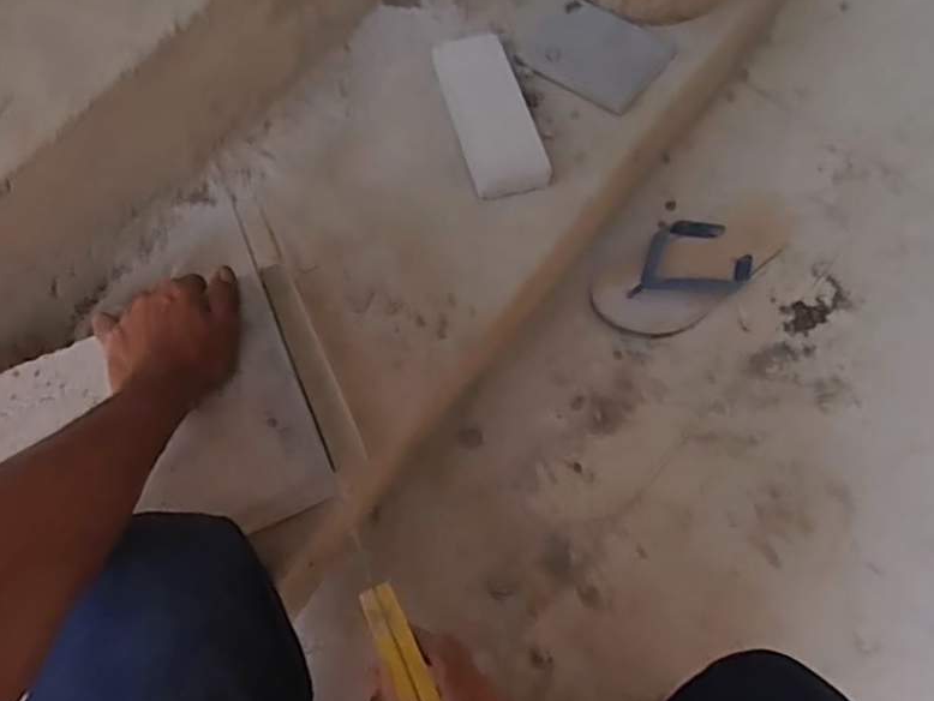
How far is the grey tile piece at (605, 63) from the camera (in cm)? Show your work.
Opposite edges: (537, 22), (653, 81)
True size ≈ 14.8 cm
Size in the image = √((653 − 537)² + (81 − 22)²) = 130 px
Focal length ≈ 720 px
Distance = focal length × true size / size in the image = 720 × 14.8 / 130 = 82.0 cm
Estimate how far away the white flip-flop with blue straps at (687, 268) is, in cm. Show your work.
Opposite edges: (616, 329), (766, 212)
True size ≈ 23.4 cm
Size in the image = √((766 − 616)² + (329 − 212)²) = 190 px
Distance = focal length × true size / size in the image = 720 × 23.4 / 190 = 88.7 cm
